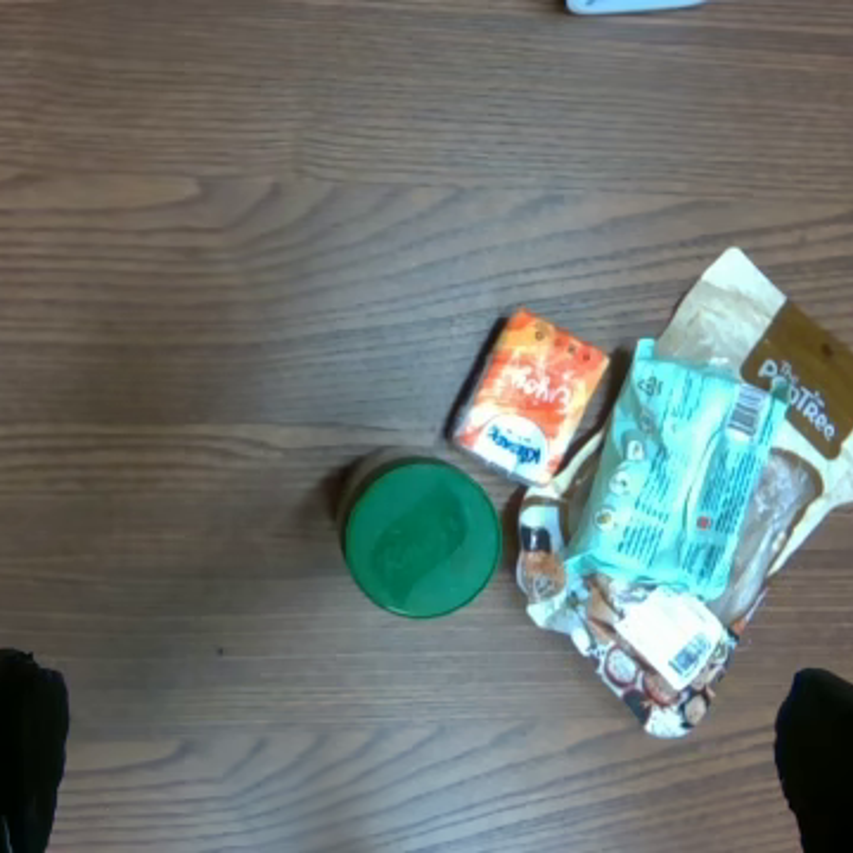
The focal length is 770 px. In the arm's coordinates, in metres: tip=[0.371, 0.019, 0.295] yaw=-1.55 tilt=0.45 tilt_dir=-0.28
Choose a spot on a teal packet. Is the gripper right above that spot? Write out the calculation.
Teal packet: at (693, 422)
Spot straight below the gripper: (330, 480)
Offset right in the picture ≈ 0.173 m
Offset up in the picture ≈ 0.031 m
Picture right, in the arm's axes = (cos(yaw), sin(yaw)) = (cos(-1.55), sin(-1.55)) = (0.021, -1.000)
Picture up, in the arm's axes = (-sin(yaw), cos(yaw)) = (1.000, 0.021)
Move = offset right * picture right + offset up * picture up = 0.173 * (0.021, -1.000) + 0.031 * (1.000, 0.021) = (0.035, -0.172) m
Goal = tip + move = (0.371, 0.019) + (0.035, -0.172) = (0.406, -0.153) m
Distance to move = sqrt(0.035^2 + (-0.172)^2) = 0.176 m
Lined up (within 0.02 m)? 0.176 >= 0.02, so no
